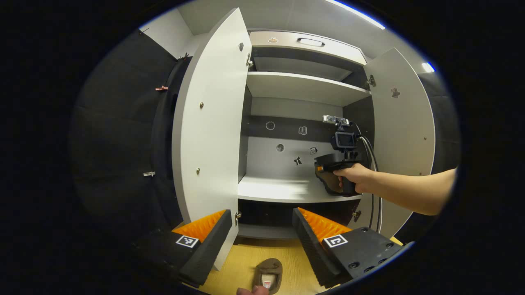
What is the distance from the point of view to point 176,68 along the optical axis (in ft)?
2.354

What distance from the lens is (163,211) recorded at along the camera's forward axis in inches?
28.14

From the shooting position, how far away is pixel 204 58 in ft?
0.410

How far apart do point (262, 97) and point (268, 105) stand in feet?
0.193

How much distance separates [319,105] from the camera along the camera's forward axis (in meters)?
0.616

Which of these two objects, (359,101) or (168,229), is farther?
(168,229)

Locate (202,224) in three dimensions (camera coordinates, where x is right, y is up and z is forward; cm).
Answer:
(-6.0, -8.5, 10.1)

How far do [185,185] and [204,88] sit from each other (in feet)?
0.495

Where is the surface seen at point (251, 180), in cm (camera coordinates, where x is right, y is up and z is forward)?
(-4.3, -14.9, 55.3)

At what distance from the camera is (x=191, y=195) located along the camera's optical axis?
14.8cm

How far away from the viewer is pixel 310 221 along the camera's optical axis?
4.13 inches

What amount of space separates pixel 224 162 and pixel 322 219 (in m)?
0.226

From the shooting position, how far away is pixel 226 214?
131mm

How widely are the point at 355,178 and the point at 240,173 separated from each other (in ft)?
1.379

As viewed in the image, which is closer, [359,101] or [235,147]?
[235,147]

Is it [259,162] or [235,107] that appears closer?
[235,107]

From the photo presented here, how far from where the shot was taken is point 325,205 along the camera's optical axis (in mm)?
629
